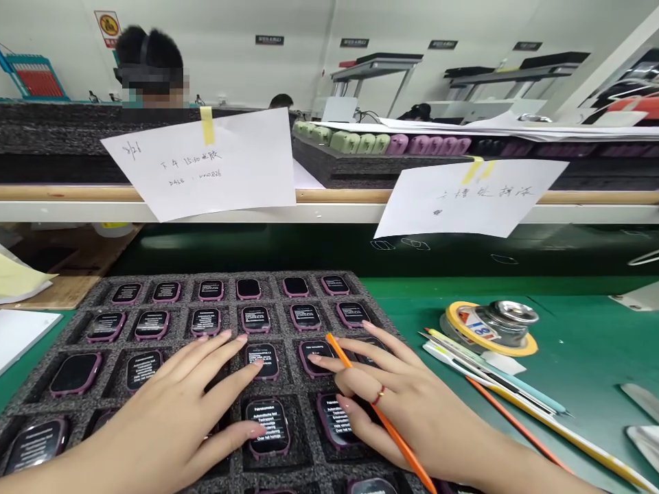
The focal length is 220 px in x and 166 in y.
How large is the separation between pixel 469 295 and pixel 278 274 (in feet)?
1.164

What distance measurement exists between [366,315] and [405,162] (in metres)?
0.261

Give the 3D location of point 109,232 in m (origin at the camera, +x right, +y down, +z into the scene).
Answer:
(-0.458, -0.044, 0.351)

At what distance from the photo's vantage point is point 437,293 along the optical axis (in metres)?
0.495

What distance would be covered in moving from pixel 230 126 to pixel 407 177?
164mm

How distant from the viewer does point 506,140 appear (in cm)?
28.6

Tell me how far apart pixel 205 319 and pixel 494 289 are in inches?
21.43

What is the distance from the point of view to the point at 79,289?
25.2 cm

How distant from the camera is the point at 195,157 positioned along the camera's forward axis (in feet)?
0.523

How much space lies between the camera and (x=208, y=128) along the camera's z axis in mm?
148

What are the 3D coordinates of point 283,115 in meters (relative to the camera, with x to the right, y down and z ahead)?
(-0.032, -0.123, 0.155)

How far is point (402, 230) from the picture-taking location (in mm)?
284

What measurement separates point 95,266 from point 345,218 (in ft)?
1.466

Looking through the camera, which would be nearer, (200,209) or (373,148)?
(200,209)

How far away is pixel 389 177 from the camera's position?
9.69 inches

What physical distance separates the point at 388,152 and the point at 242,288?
33.1 cm

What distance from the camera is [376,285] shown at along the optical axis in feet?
1.570

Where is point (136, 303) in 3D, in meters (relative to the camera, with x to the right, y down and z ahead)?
(-0.269, 0.110, 0.244)

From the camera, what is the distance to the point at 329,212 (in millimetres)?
249
